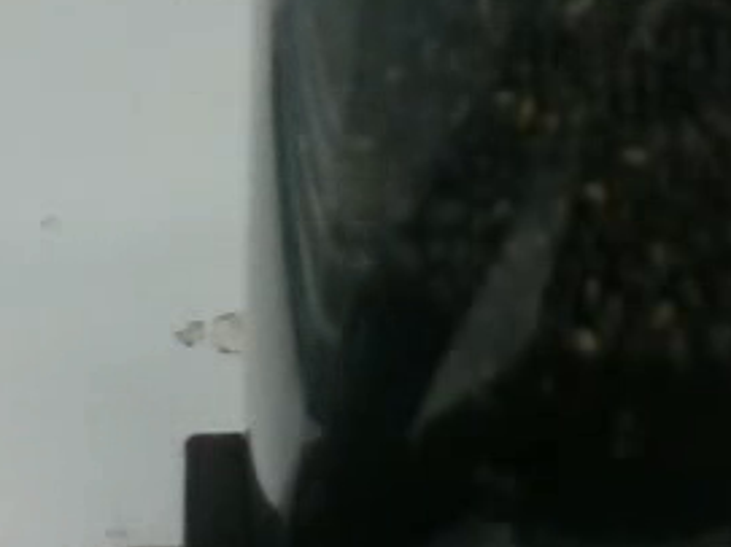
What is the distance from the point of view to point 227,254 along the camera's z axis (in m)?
0.39

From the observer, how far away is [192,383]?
0.37 meters

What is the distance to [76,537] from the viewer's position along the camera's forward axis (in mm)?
352

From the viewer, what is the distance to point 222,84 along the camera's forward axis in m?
0.43

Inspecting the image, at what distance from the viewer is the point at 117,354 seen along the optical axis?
1.249 ft

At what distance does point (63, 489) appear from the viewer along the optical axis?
361 millimetres

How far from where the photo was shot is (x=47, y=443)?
1.213ft

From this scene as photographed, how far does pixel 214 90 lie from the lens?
427 millimetres

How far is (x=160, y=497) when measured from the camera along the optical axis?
355 mm
